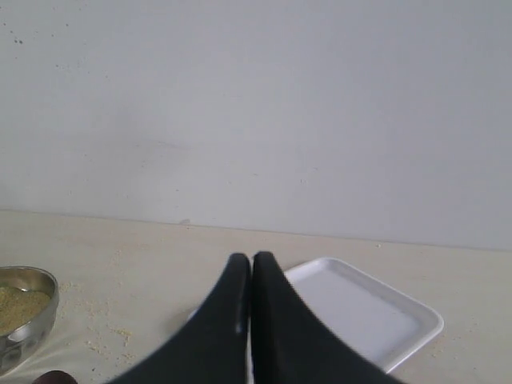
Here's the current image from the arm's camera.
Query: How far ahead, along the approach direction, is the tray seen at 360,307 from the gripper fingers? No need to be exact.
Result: The tray seen at 360,307 is 32 cm ahead.
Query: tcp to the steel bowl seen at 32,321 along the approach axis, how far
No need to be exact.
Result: 20 cm in the pointing direction.
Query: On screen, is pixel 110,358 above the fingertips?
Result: No.
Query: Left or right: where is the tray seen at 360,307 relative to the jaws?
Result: It's right for the tray seen at 360,307.
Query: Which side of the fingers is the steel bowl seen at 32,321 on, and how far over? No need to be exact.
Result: 20 cm left to line up with the steel bowl seen at 32,321.
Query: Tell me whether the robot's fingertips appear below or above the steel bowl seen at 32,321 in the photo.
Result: In the photo, the robot's fingertips are above the steel bowl seen at 32,321.
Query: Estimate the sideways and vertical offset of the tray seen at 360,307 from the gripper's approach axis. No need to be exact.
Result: In gripper coordinates, pointing the fingers straight at the tray seen at 360,307 calls for a shift of 14 cm right and 27 cm down.
